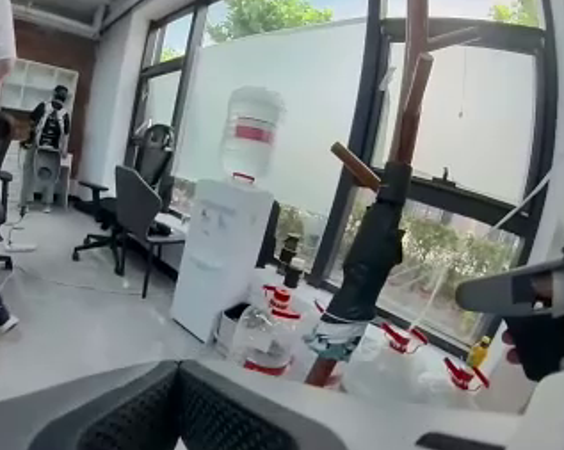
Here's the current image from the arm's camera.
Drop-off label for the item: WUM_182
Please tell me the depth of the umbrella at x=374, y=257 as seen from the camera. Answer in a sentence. In this image, the depth of the umbrella at x=374, y=257 is roughly 0.34 m.
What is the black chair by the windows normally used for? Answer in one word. Sitting
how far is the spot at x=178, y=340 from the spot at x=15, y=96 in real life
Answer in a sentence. From the spot at x=15, y=96 to the spot at x=178, y=340 it is 3.54 m.
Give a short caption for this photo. Bright office corner with a water dispenser
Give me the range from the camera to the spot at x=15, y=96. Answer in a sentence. In this image, the depth of the spot at x=15, y=96 is roughly 2.03 m.
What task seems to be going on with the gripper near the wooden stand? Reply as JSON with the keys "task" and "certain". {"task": "handling the dark folded item on the wooden stand", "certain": false}
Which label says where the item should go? WUM_182
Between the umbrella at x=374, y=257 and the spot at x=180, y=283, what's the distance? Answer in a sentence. Between the umbrella at x=374, y=257 and the spot at x=180, y=283, the distance is 1.27 m.
